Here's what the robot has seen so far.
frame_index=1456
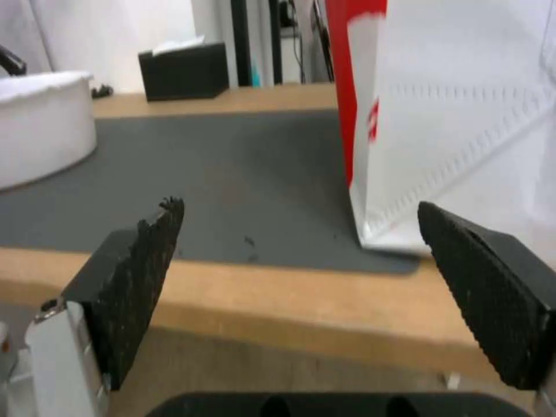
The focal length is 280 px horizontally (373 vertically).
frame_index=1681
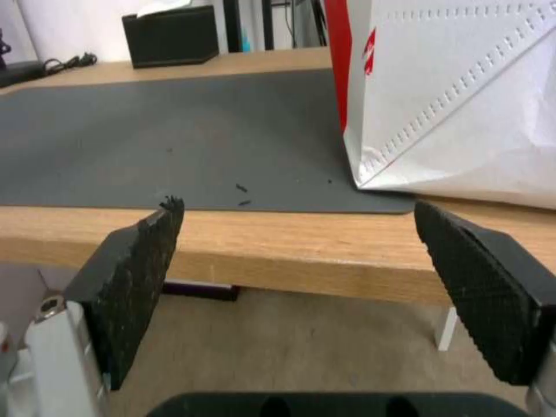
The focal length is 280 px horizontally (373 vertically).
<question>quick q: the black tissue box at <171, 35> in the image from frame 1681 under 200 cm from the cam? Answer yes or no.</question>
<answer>yes</answer>
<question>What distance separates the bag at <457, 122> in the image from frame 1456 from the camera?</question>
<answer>Maybe 19.5 cm.</answer>
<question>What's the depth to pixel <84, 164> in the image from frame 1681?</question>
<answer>Depth: 34.3 cm.</answer>
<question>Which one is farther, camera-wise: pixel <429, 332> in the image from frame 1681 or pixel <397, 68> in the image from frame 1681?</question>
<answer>pixel <429, 332> in the image from frame 1681</answer>
